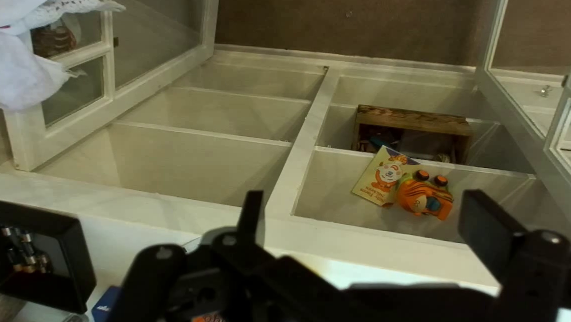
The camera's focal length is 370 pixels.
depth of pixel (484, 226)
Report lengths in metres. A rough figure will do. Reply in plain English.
Approximately 0.14 m.
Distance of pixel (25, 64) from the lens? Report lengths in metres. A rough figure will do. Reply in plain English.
0.55 m or so.
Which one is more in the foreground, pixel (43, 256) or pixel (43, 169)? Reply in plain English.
Pixel (43, 256) is closer.
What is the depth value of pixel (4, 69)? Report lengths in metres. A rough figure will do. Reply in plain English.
The camera is 0.54 m from pixel (4, 69).
